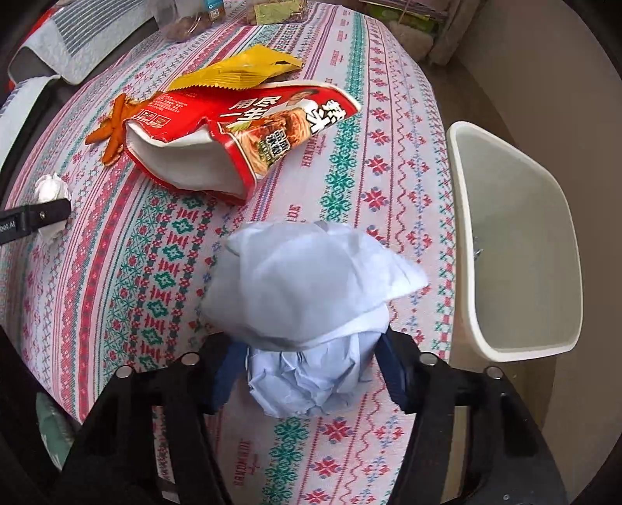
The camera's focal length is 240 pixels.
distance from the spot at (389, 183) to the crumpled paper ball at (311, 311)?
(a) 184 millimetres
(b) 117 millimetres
(b)

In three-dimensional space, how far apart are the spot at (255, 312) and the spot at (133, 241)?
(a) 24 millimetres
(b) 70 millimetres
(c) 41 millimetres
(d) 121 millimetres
(d)

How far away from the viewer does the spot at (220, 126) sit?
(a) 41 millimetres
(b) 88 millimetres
(b)

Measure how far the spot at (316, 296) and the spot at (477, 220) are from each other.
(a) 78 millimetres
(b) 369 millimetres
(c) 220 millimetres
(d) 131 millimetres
(b)

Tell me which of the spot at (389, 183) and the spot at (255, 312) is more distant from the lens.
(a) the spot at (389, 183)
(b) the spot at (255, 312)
(a)

